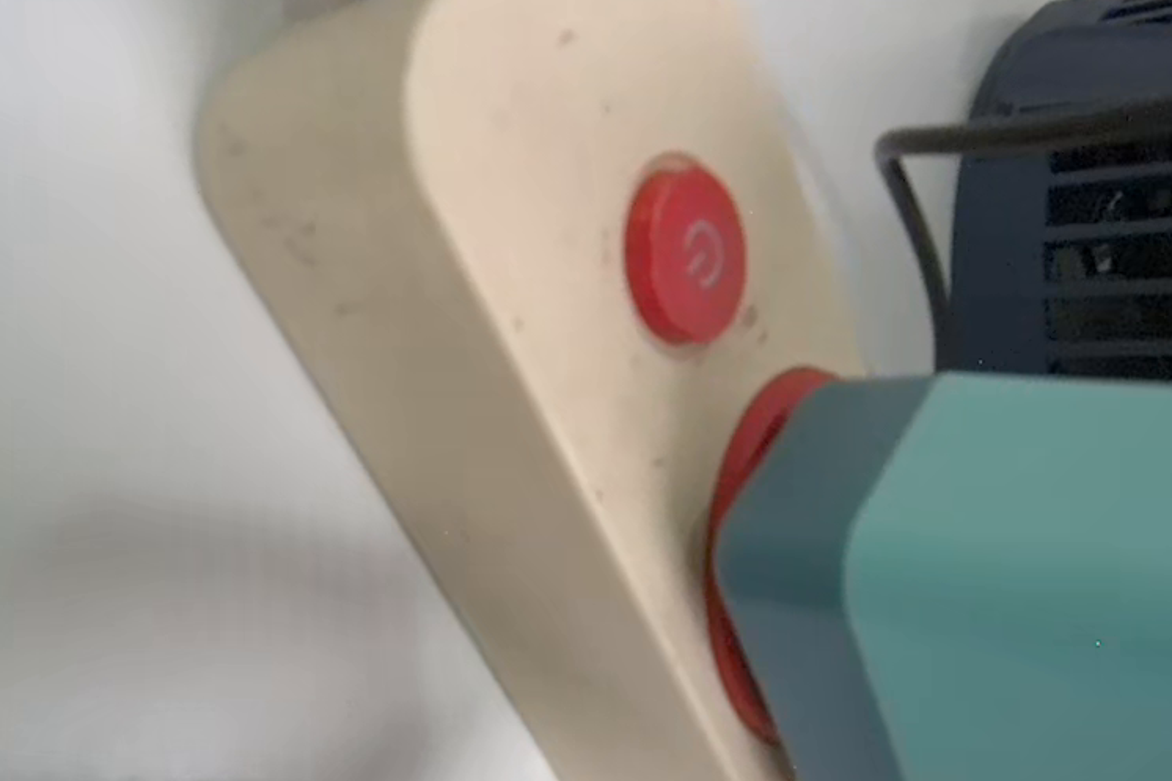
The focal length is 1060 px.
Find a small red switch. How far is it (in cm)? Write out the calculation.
Position in the image: (687, 238)
Edges: (684, 159), (684, 344)
Size in pixels = 344 - 159 = 185 px
Real size ≈ 1.5 cm
Distance from the camera = focal length · real size / size in pixels = 1060 · 1.5 / 185 = 8.6 cm
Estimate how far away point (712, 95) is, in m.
0.099
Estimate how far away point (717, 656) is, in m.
0.097
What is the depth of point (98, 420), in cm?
8.6
